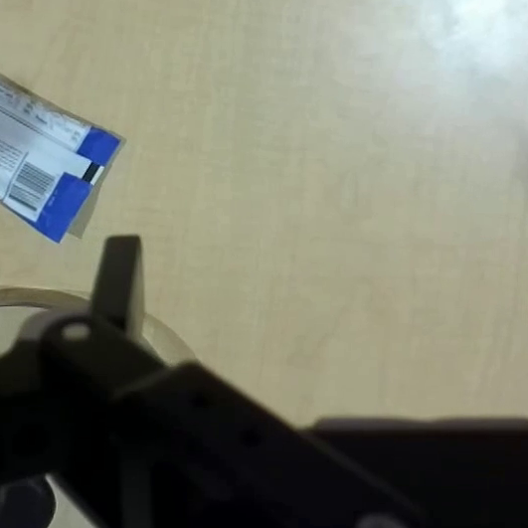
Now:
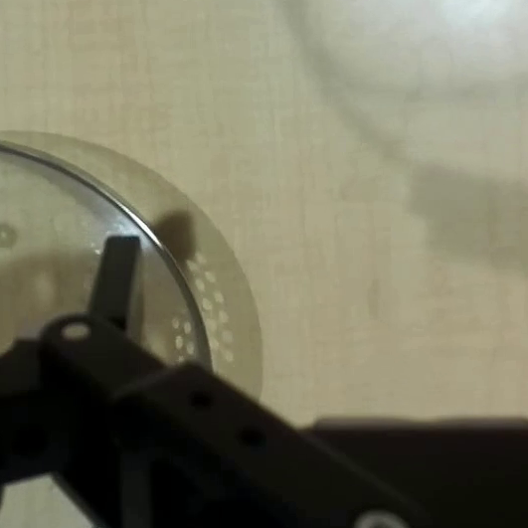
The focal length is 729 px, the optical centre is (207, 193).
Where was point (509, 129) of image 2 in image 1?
[401, 340]
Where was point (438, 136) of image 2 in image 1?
[355, 337]
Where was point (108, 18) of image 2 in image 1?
[161, 235]
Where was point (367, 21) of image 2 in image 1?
[324, 262]
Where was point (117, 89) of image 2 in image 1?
[158, 278]
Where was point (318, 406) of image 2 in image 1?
hidden
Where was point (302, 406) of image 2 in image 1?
hidden
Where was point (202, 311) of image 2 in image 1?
hidden
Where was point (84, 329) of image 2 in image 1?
on the gripper
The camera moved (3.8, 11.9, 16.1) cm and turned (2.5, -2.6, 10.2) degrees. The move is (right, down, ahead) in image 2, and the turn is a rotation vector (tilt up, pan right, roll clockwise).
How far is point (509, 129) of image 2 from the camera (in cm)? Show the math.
In image 1: (401, 340)
Lens distortion: small
Without the rotation = (401, 340) rotated by (-2.5, 2.6, -10.2) degrees = (465, 335)
Disparity in y = 335 - 129 = 206 px
Pixels from centre = 335 - 193 = 142 px
Depth = (focal length * move down - pixels from centre * move ahead) / disparity = (729 * 11.9 - 142 * 16.1) / 206 = (8675.1 - 2286.2) / 206 = 6388.9 / 206 = 31.0 cm
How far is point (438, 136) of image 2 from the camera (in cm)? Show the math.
In image 1: (355, 337)
Lens distortion: small
Without the rotation = (355, 337) rotated by (-2.5, 2.6, -10.2) degrees = (418, 340)
Disparity in y = 340 - 136 = 204 px
Pixels from centre = 340 - 193 = 147 px
Depth = (focal length * move down - pixels from centre * move ahead) / disparity = (729 * 11.9 - 147 * 16.1) / 204 = (8675.1 - 2366.7) / 204 = 6308.4 / 204 = 30.9 cm
